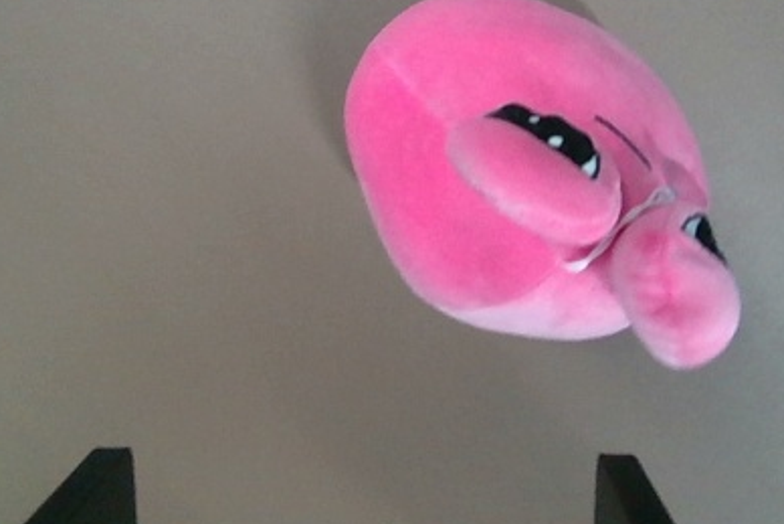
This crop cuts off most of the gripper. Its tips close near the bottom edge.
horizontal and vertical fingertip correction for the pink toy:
45 millimetres to the right, then 67 millimetres up.
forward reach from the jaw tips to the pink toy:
89 millimetres.
